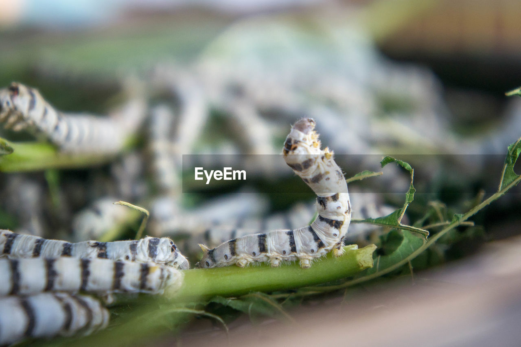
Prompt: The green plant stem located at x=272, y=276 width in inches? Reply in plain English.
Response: A gripper closing on the green plant stem located at x=272, y=276 needs an opening of about 0.3 in.

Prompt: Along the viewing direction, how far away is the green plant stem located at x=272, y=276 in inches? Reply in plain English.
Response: Relative to the camera, the green plant stem located at x=272, y=276 sits at a depth of 5.2 in.

